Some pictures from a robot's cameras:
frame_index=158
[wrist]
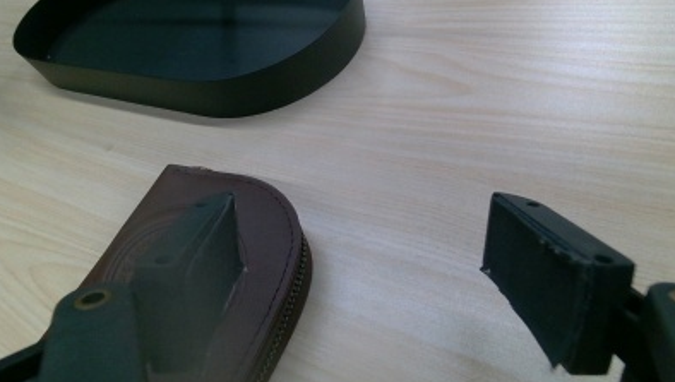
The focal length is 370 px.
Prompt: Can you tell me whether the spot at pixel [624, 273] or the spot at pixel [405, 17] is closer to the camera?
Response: The spot at pixel [624, 273], by the look of it.

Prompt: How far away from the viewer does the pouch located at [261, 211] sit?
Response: Estimated at 15.2 centimeters.

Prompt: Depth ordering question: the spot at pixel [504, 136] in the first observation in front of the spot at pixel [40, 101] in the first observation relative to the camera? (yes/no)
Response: yes

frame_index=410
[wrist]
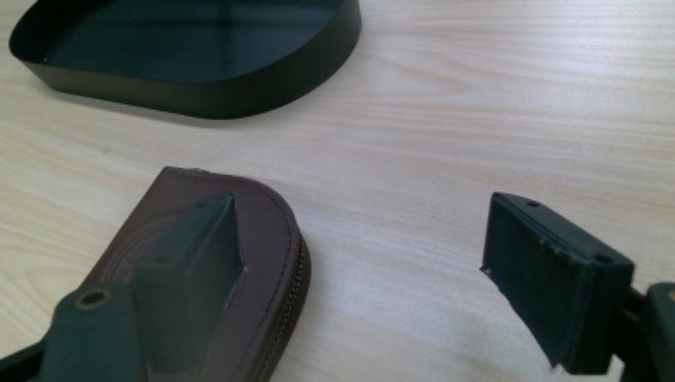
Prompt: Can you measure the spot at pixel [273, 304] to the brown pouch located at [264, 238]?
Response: 2.6 centimeters or so.

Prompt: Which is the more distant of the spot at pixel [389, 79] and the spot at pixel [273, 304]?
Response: I'd go with the spot at pixel [389, 79].

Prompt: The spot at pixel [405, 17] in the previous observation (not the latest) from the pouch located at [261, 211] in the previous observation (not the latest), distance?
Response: They're about 17.3 centimeters apart.

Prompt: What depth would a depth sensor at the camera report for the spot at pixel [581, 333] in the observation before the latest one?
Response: About 6.9 centimeters.

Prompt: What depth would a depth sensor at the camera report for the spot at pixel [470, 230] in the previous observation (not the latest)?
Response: Estimated at 15.8 centimeters.

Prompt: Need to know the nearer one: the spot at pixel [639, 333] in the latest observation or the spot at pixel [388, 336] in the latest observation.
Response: The spot at pixel [639, 333] in the latest observation, it seems.

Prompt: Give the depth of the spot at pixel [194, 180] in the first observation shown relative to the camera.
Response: Close to 16.6 centimeters.

